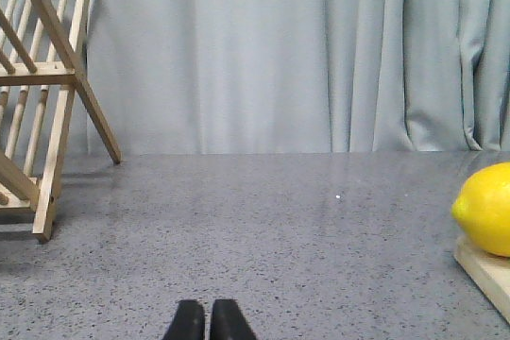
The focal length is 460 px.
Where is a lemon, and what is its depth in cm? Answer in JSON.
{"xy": [482, 205], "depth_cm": 30.0}
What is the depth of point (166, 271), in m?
0.364
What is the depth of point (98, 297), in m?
0.334
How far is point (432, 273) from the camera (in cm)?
34.3
